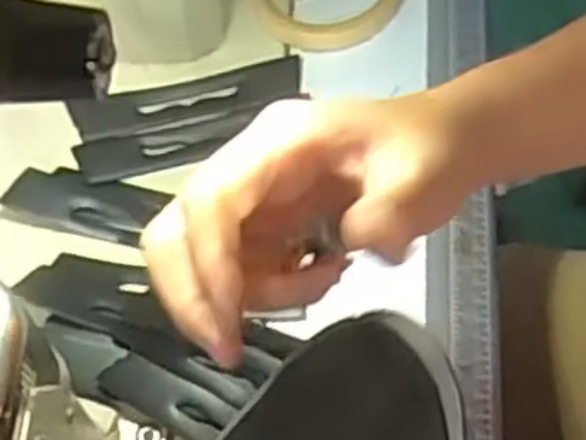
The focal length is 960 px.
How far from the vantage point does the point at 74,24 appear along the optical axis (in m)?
0.18

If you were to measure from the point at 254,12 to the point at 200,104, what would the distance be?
0.208 feet

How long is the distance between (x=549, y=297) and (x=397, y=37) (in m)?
0.20

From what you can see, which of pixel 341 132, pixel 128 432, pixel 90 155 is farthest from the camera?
pixel 90 155

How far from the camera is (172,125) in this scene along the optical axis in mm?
529

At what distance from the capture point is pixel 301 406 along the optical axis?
1.071 feet

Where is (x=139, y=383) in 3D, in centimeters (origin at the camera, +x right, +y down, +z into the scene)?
(-7.2, 7.7, 44.8)

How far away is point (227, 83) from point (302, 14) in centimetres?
7.1

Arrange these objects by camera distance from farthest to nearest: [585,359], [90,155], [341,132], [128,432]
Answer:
[585,359] → [90,155] → [128,432] → [341,132]

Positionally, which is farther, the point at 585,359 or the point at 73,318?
the point at 585,359

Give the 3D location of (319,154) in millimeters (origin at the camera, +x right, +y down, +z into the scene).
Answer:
(8, -20, 290)

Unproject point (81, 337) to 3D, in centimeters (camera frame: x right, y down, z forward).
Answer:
(-10.1, 5.6, 45.8)

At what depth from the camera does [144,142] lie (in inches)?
20.57

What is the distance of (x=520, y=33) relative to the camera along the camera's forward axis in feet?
4.70

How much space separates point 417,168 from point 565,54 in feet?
0.35

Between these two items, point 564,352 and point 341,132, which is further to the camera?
point 564,352

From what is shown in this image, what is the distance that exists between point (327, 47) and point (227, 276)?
297mm

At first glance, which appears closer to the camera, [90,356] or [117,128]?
[90,356]

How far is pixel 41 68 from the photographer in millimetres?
179

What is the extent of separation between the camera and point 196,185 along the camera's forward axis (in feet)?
0.94

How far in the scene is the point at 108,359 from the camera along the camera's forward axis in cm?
45.5

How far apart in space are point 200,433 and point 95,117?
18.8 cm

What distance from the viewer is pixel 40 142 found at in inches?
20.68
